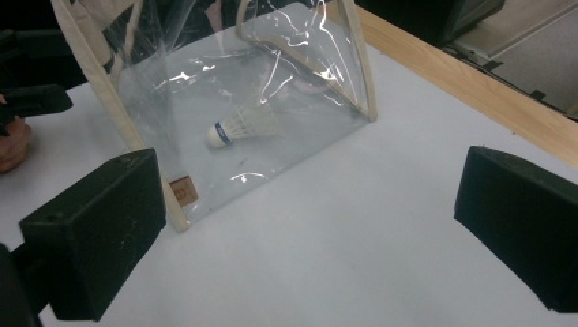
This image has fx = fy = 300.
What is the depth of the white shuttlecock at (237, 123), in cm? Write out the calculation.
Real size ≈ 7.9 cm
Endpoints: (209, 130), (273, 115)
Size in the image = √((273 - 209)² + (130 - 115)²) = 66 px
Distance from the camera = focal length × real size / size in the image = 300 × 7.9 / 66 = 35.9 cm
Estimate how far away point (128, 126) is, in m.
0.195
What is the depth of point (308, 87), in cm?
38.4
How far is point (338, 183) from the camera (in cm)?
30.1
